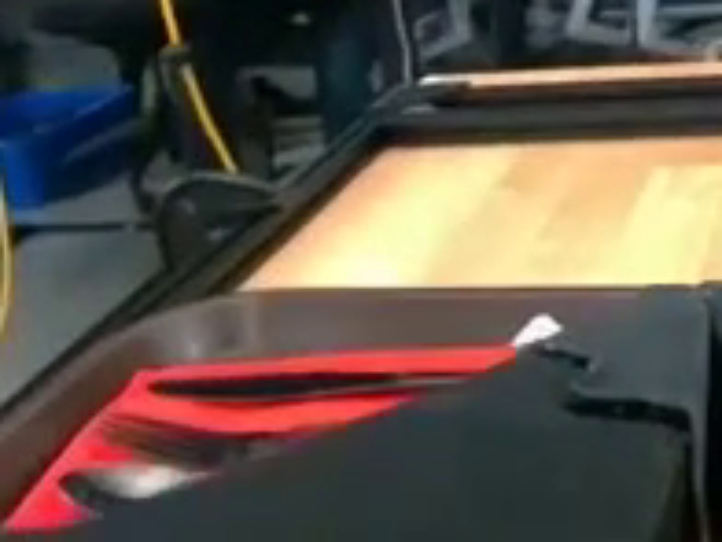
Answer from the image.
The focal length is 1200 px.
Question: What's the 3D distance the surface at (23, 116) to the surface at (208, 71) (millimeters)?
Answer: 1506 millimeters.

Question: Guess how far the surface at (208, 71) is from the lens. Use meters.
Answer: 2.526 meters.

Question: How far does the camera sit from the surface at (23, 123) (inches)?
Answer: 149.9 inches.

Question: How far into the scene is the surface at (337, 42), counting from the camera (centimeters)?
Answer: 239.2 centimeters.

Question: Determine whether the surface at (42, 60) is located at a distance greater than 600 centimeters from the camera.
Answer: No.

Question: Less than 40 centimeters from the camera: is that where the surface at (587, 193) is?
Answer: No.

